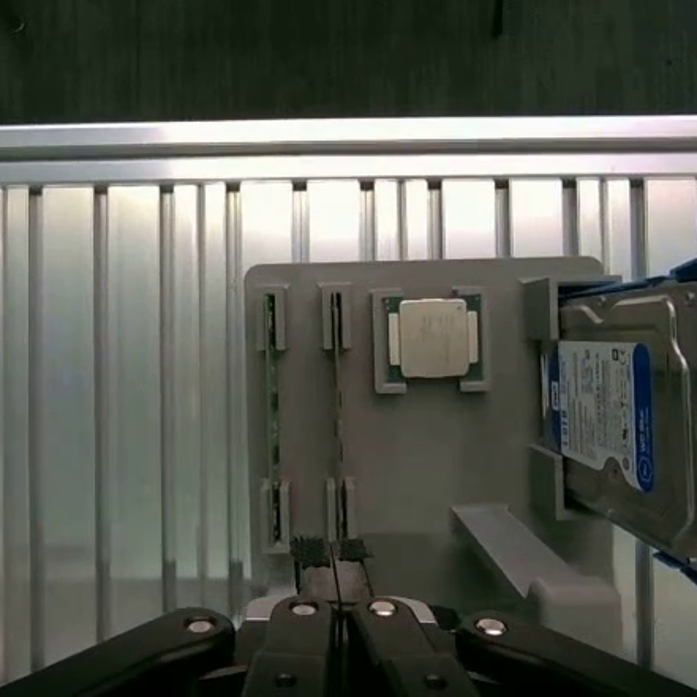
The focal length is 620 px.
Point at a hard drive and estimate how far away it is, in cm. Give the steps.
Pixel: (623, 421)
Edges: (651, 284), (661, 552)
Span in pixels = sqrt((661 - 651)^2 + (552 - 284)^2) = 268 px
Physical span ≈ 10.2 cm
Distance from the camera = focal length * physical span / span in pixels = 620 * 10.2 / 268 = 23.6 cm
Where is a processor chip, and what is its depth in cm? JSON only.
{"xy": [433, 334], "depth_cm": 34.5}
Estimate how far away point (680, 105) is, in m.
1.232
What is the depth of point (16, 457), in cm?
36.8
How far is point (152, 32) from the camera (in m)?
1.238
